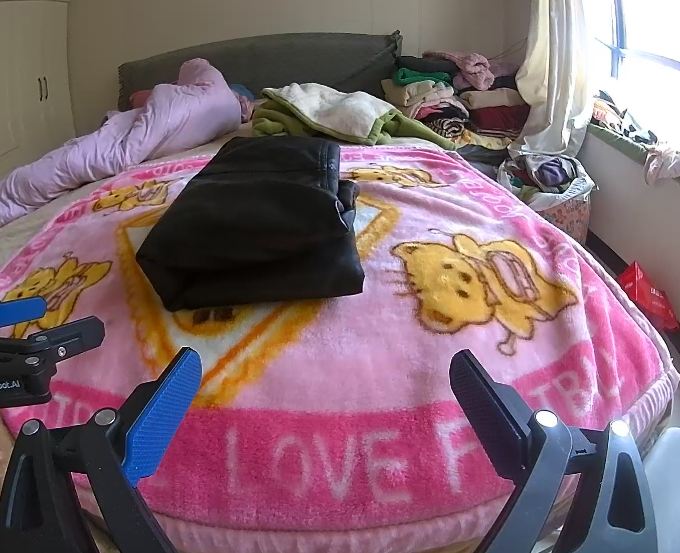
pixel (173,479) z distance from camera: 6.1 inches
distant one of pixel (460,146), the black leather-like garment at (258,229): Pixel (460,146)
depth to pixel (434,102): 59.1 inches
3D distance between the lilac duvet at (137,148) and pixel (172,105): 8.8 inches
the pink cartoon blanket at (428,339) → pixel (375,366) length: 2.2 inches
